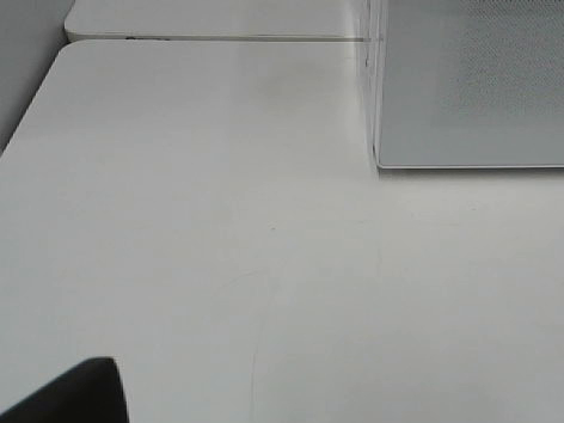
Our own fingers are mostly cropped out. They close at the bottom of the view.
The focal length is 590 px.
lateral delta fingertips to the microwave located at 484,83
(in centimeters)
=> 10.4 centimetres right
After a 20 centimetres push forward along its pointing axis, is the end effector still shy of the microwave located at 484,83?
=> Yes
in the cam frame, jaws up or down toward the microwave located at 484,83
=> Up
